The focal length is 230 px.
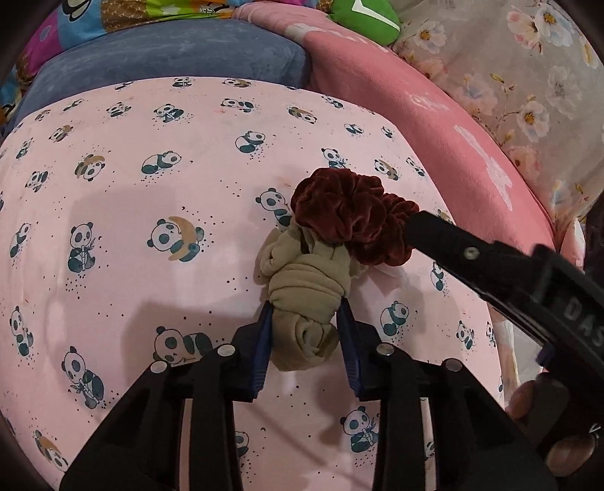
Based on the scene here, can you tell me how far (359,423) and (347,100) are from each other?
0.553 meters

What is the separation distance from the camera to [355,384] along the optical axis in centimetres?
7.1

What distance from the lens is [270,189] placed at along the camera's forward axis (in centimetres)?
16.9

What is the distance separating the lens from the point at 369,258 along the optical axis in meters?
0.121

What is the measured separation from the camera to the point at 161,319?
0.104m

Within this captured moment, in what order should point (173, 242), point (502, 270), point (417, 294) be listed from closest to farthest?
point (502, 270) < point (173, 242) < point (417, 294)

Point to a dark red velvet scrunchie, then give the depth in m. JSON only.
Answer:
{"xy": [347, 215], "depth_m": 0.111}

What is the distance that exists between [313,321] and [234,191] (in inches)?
4.13

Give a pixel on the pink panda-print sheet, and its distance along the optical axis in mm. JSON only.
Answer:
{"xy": [150, 196], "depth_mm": 129}

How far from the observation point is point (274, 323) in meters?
0.108

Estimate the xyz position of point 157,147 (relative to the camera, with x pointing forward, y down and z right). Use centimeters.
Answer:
(14.7, -8.1, -12.1)

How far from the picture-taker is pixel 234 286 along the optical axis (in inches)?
5.07

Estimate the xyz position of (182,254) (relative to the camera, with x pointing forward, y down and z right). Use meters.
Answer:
(0.123, 0.004, -0.074)

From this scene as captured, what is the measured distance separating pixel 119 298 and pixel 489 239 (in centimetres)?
52.0

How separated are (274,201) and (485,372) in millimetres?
282

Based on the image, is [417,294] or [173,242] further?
[417,294]

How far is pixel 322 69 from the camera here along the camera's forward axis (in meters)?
0.449

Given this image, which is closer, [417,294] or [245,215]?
[245,215]

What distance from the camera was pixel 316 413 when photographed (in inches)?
4.38
